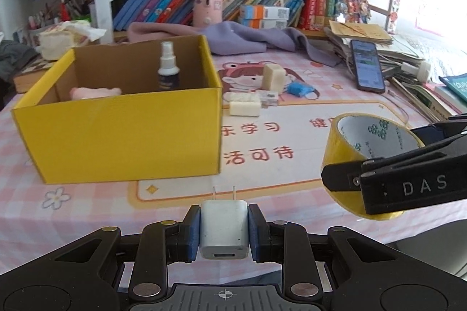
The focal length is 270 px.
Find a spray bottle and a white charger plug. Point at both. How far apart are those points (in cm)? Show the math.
Spray bottle: pixel (166, 66), depth ≈ 38.7 cm
White charger plug: pixel (224, 231), depth ≈ 12.2 cm
Difference across the image ≈ 18.5 cm
Depth difference = 38.7 - 12.2 = 26.5 cm
Distance = √(difference across the image² + depth difference²) = √(18.5² + 26.5²) = 32.3 cm
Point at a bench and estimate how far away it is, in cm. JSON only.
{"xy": [262, 186], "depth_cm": 31.8}
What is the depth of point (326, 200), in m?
0.30
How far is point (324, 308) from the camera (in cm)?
5.2
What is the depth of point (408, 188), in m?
0.10
